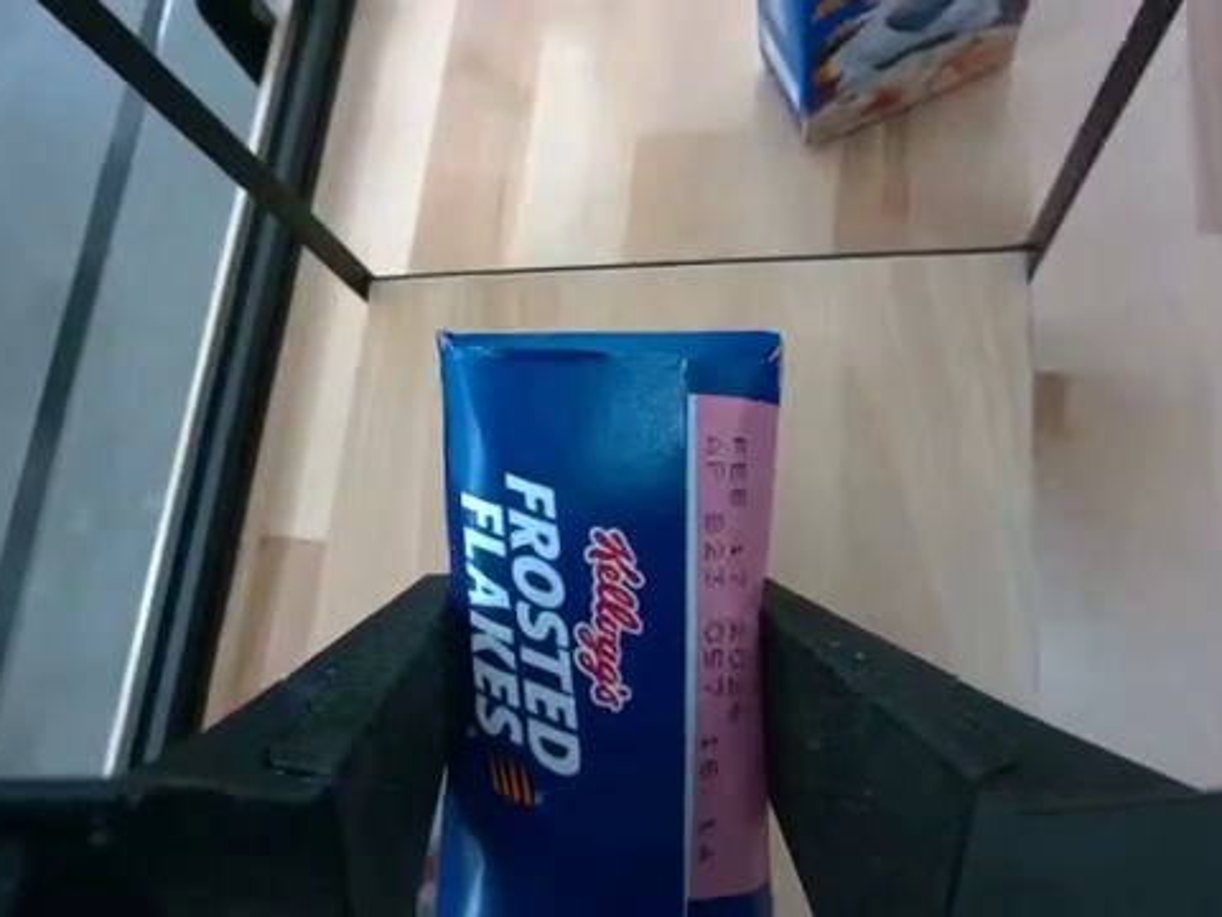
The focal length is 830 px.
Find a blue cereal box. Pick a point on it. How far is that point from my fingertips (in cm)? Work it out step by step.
Where the fingertips would meet: at (598, 610), depth ~ 11.0 cm
Blue cereal box: at (607, 424), depth ~ 9.0 cm
Forward = object depth - fingertip depth = 9.0 - 11.0 = -2.0 cm
Right of the fingertips ~ -0.1 cm
Down from the fingertips ~ -2.4 cm
Total distance = sqrt(forward**2 + right**2 + down**2) = sqrt((-2.0)**2 + (-0.1)**2 + (-2.4)**2) = 3.1 cm
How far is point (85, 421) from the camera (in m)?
1.55
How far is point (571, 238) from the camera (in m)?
0.31
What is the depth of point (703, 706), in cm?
8.8
